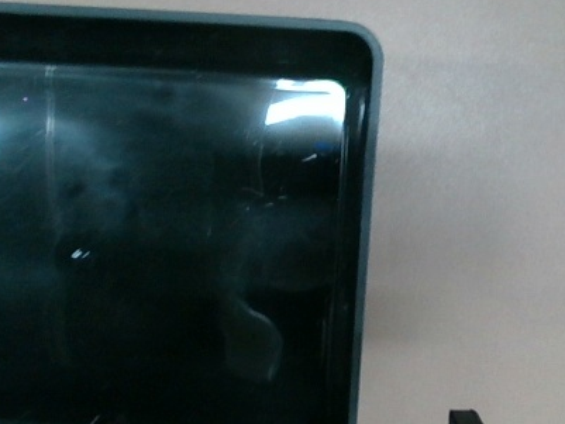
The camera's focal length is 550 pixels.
Give me the range from the camera to the black box @ (357, 237). Roughly is fine.
9 inches.
How far off is the surface at (362, 416) from whoever took this picture? Roughly is fine.
13 inches.
The surface at (468, 278) — depth? Roughly is fine.
12 inches.
Need depth of the surface at (374, 120) from the camera. Roughly is fine.
8 inches.
Estimate the distance that separates the black box @ (357, 237) and the surface at (468, 278). Roughly is fine.
4 inches.
What's the z-distance of the surface at (119, 59) from the camera? Roughly is fine.
12 inches.
